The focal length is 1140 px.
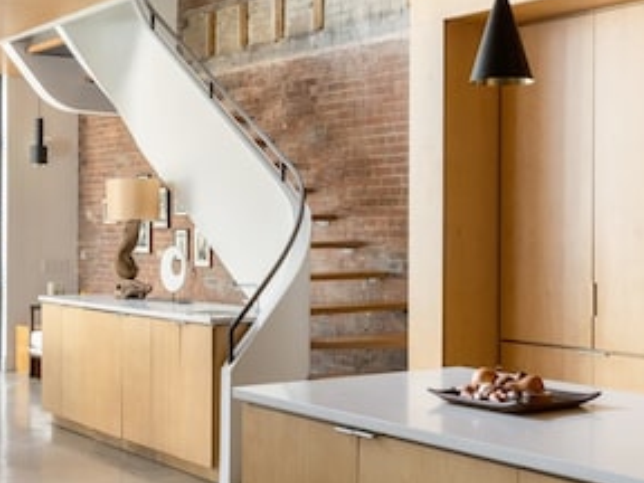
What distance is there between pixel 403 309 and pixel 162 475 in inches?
76.4

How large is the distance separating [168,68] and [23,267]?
424cm

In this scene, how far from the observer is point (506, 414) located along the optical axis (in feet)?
11.5

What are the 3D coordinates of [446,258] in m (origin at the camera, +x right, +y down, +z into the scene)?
(0.65, 0.09, 6.02)

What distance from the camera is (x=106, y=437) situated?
332 inches

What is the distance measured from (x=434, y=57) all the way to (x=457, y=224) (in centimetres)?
91

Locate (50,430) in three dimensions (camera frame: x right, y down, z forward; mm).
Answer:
(-2128, 1480, 8877)

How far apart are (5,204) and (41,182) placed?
18.8 inches

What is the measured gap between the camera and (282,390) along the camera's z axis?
13.1ft

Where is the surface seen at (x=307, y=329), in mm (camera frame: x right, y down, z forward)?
(-93, 558, 7202)

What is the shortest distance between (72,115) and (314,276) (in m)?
6.15

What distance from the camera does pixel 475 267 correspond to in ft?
20.2

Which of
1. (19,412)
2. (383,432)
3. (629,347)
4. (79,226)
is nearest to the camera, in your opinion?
(383,432)

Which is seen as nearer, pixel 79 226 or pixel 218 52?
pixel 218 52

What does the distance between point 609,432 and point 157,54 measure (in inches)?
259

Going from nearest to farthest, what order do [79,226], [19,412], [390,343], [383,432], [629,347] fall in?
1. [383,432]
2. [629,347]
3. [390,343]
4. [19,412]
5. [79,226]

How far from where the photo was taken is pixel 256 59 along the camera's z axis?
31.0 feet

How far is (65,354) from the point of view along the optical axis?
8.83 meters

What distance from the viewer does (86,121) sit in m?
12.7

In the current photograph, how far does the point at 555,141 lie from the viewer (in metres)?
5.94

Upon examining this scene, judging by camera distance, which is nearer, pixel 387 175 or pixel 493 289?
pixel 493 289

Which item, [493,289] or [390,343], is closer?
[493,289]

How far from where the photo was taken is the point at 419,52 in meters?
6.23
